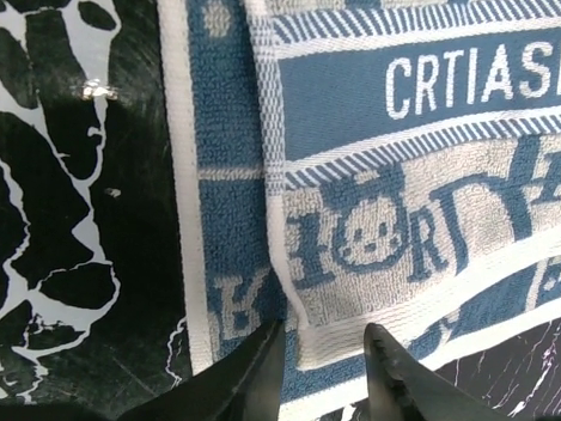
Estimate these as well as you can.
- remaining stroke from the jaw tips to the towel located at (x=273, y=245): 0.011 metres
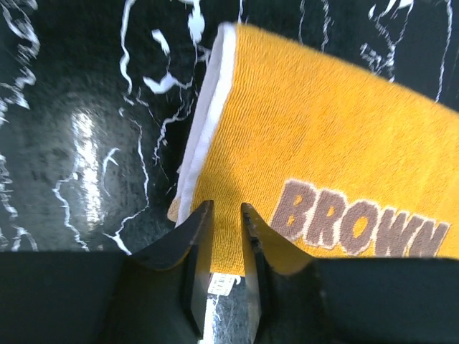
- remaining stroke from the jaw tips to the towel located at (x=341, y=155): 0.031 metres
